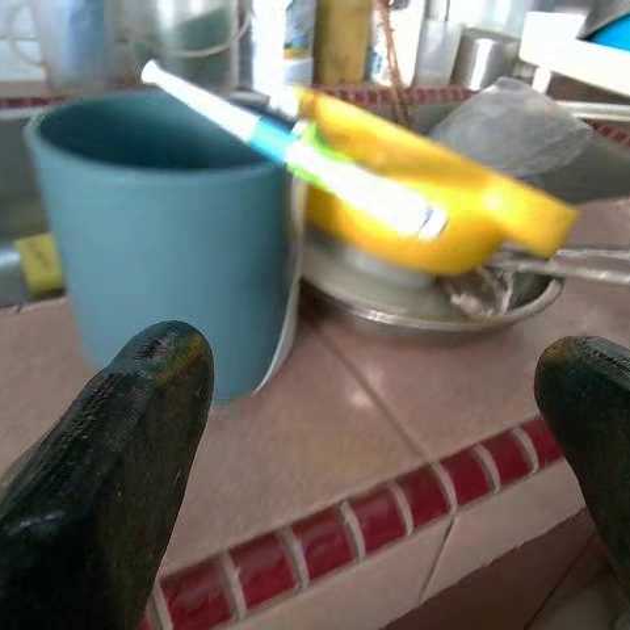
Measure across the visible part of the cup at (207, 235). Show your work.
Actual size ≈ 6.9 cm
Opposite edges: (65, 274), (295, 212)
Size in pixels = √((295 − 65)² + (274 − 212)²) = 238 px
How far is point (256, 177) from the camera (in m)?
0.133
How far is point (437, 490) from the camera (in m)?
0.177
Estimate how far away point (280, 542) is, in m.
0.154
